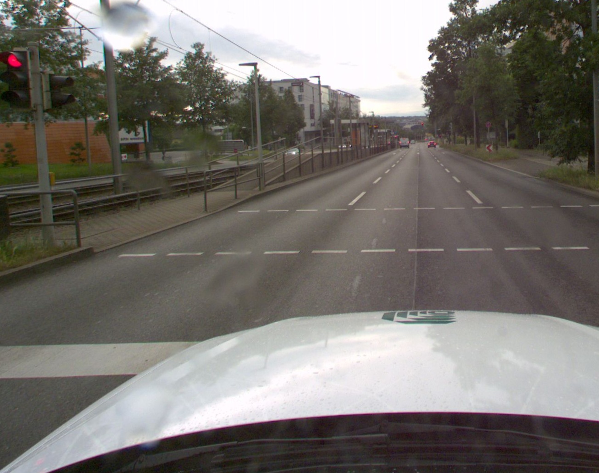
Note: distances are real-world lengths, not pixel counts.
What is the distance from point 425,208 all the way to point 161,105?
39348 millimetres

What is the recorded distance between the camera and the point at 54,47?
114 feet

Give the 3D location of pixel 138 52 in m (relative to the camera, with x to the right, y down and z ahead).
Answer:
(-14.26, -16.54, 42.85)

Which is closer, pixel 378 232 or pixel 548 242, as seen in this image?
pixel 548 242

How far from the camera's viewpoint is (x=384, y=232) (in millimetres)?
7914

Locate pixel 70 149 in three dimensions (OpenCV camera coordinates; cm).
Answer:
(-2107, -867, 4850)

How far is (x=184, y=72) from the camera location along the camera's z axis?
175 feet

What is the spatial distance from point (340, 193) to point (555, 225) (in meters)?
7.49

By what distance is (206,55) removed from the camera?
54757 mm

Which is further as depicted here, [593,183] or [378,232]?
[593,183]

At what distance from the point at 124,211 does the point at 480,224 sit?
9.42 meters

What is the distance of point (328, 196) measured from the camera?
13.4 meters

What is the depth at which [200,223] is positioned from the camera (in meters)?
9.99

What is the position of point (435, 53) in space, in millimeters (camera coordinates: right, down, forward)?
(13698, -18161, 41654)

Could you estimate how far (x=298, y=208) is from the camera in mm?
11378

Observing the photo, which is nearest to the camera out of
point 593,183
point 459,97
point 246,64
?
point 593,183

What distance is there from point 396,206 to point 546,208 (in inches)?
138

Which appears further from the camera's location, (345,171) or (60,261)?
(345,171)

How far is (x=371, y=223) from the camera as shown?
8687 millimetres

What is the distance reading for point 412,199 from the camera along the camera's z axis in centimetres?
1162

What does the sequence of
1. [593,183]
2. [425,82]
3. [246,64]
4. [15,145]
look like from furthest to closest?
[15,145], [425,82], [246,64], [593,183]

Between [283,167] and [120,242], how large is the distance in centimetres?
1199

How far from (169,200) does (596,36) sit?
42.9 ft
